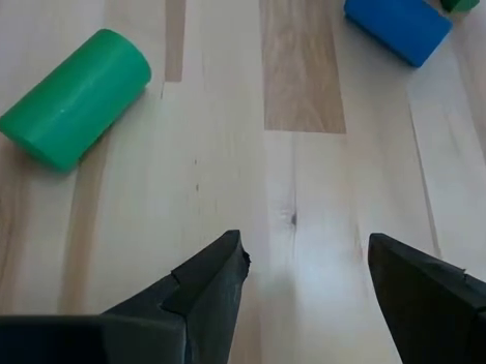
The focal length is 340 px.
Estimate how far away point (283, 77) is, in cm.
19.2
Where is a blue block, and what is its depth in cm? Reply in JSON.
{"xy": [402, 22], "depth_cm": 19.9}
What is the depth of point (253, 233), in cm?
15.8
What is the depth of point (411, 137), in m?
0.196
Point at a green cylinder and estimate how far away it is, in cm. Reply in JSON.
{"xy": [59, 118], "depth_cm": 13.4}
